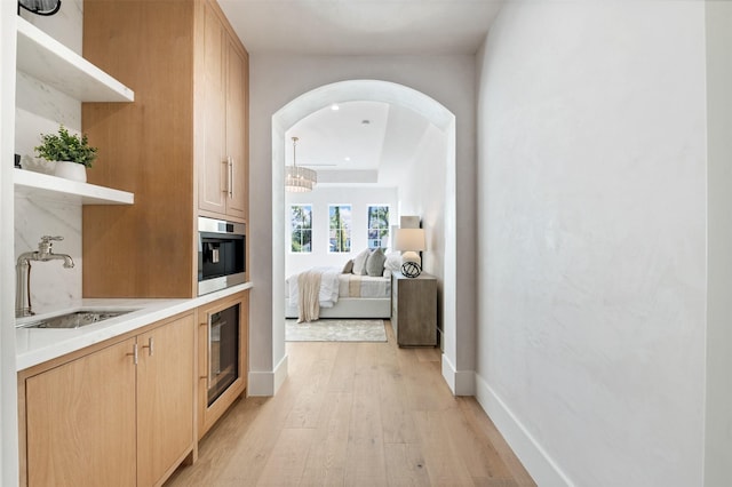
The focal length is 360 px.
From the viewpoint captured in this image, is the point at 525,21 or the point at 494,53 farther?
the point at 494,53

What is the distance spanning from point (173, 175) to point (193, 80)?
520 mm

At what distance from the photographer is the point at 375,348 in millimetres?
3994

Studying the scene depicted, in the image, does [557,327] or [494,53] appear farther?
[494,53]

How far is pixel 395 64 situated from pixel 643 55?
2015mm

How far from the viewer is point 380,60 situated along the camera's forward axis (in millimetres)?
2783

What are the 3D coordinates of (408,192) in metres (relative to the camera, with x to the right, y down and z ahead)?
(0.84, -1.00, 7.02)

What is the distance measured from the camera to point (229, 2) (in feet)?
7.20

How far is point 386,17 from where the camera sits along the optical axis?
2.31m

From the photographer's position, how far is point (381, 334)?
4570mm

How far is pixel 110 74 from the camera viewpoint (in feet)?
6.18

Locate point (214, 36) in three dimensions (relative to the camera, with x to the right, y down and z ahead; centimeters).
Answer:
(-92, -126, 218)

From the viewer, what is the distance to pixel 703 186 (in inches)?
33.8

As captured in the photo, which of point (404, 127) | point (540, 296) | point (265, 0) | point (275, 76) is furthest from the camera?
point (404, 127)

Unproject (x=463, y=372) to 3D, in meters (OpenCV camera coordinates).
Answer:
(0.75, 0.98, 2.74)

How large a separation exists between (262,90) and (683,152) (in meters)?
2.64

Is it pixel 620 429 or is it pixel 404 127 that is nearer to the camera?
pixel 620 429

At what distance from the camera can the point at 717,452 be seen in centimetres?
71

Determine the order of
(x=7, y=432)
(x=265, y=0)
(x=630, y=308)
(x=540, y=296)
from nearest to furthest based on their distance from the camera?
(x=7, y=432)
(x=630, y=308)
(x=540, y=296)
(x=265, y=0)

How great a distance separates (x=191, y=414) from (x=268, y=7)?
2389mm

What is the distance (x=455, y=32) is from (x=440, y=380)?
2.70 metres

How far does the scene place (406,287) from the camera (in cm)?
408

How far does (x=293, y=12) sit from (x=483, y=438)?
2867 millimetres
